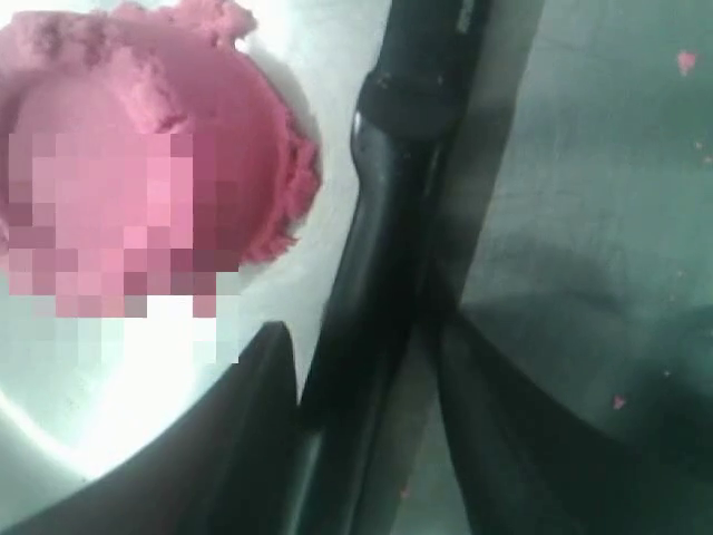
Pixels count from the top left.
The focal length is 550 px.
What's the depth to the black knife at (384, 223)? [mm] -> about 102 mm
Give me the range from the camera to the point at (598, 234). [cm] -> about 10.1 cm
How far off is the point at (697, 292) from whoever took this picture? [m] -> about 0.099 m
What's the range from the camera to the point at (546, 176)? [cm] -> about 10.2 cm
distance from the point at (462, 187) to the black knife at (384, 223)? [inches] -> about 0.7 in
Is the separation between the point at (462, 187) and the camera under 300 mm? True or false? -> true
